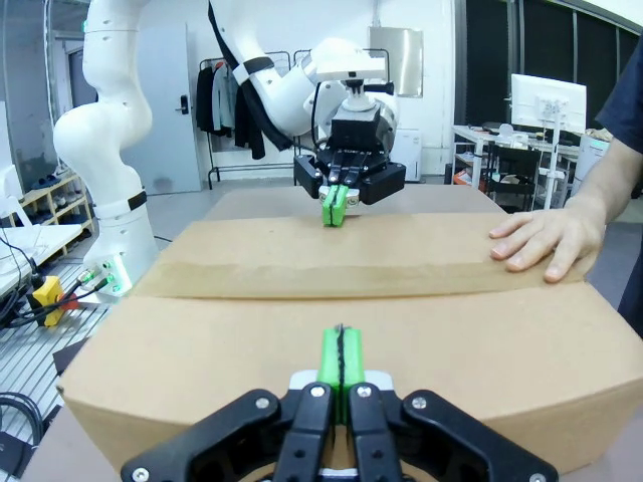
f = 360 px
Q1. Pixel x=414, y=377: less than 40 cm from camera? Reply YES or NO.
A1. YES

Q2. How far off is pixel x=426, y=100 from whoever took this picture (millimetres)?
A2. It's 3714 mm away.

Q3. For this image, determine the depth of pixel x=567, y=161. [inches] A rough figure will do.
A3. That's 104 in.

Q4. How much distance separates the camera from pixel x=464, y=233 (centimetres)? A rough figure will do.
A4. Estimated at 32 cm.

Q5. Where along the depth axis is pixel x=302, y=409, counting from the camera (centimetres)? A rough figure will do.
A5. Approximately 10 cm.

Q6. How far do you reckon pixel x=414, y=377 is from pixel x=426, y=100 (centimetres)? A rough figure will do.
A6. Estimated: 412 cm.

